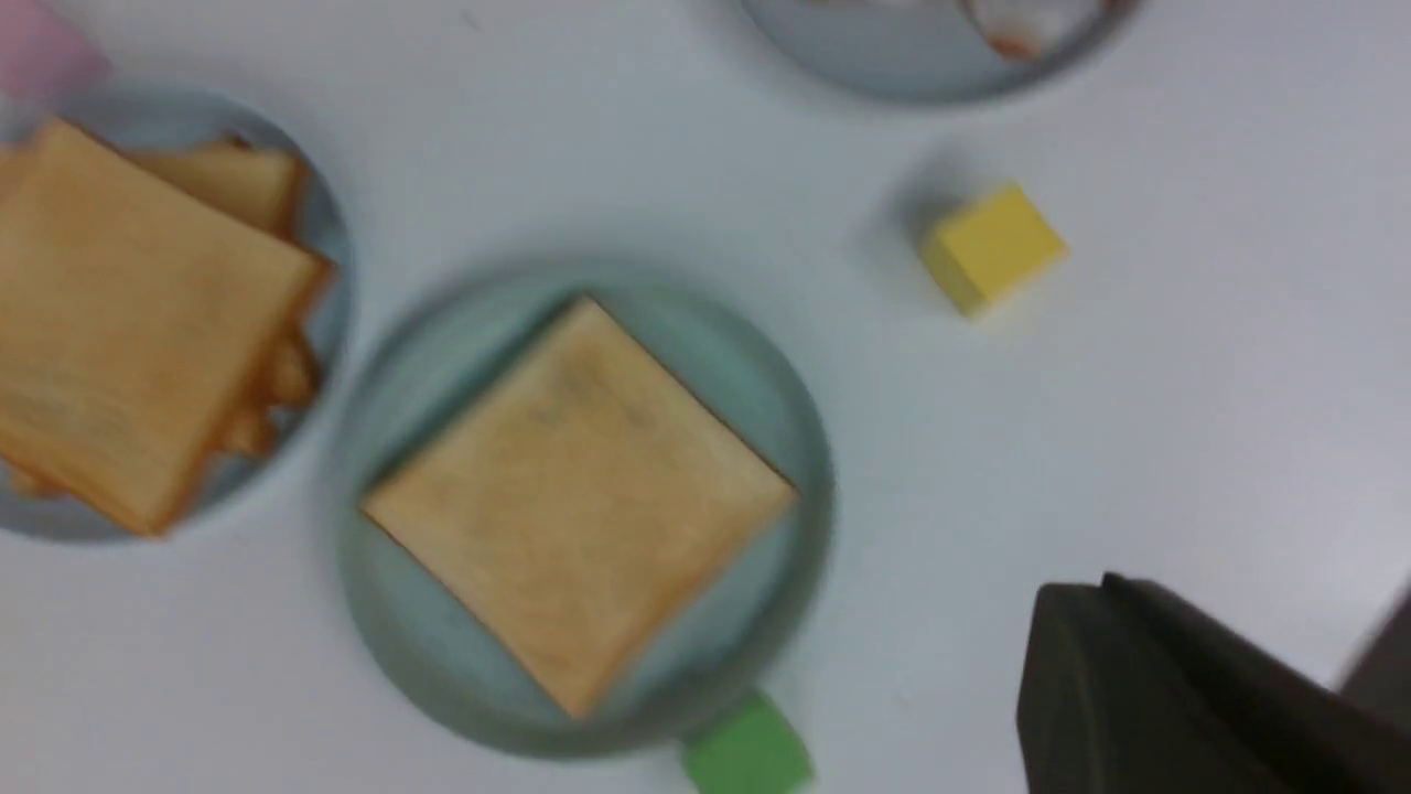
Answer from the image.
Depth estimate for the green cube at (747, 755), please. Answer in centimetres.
Somewhere near 33.8 centimetres.

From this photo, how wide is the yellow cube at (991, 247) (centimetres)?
4.4 centimetres wide.

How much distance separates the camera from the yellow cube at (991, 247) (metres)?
Roughly 0.356 metres from the viewpoint.

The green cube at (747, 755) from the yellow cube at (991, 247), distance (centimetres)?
Roughly 19.7 centimetres in a straight line.

